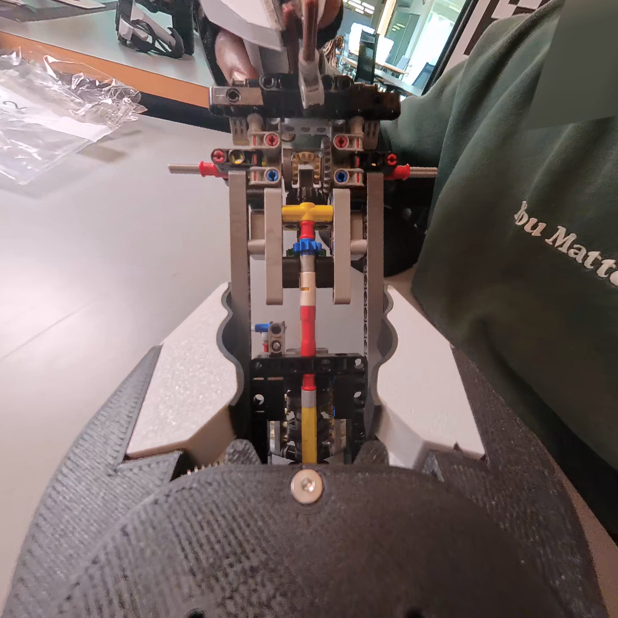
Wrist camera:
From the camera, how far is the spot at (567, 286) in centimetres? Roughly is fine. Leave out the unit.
20
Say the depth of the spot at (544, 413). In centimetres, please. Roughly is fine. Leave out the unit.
22
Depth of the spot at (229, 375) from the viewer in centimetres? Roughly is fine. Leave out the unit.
8
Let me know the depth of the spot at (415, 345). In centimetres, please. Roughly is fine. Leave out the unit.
9
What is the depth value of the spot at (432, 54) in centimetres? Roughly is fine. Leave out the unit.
397
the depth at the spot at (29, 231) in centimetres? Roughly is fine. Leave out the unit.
24
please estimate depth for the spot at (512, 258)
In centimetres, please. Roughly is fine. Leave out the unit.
23
